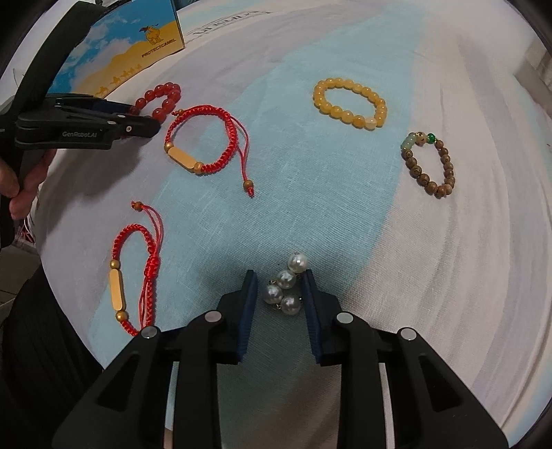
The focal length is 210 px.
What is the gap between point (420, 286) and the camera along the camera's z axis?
4.19 inches

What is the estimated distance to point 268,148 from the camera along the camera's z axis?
14.0cm

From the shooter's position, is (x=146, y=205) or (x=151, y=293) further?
(x=146, y=205)

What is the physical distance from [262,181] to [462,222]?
0.498ft

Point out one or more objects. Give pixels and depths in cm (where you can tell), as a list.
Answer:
- gold tube (203, 142): 14.2 cm
- brown wooden bead bracelet (430, 162)
- yellow bead bracelet (350, 103)

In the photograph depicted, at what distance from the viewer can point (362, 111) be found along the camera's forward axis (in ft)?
0.506

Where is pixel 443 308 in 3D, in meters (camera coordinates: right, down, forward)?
(0.105, 0.054, 0.100)

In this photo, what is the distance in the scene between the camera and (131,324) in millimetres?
100

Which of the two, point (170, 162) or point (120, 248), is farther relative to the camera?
point (170, 162)

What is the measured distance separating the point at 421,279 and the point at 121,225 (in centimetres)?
20.7

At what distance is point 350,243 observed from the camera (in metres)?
0.117

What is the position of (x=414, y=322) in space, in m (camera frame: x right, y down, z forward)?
(0.079, 0.058, 0.100)

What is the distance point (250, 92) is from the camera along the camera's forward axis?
162 millimetres

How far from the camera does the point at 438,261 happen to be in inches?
4.34

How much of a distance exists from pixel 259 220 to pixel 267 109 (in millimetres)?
96

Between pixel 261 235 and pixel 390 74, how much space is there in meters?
0.252

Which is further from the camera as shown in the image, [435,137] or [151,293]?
[435,137]

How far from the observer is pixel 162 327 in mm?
103
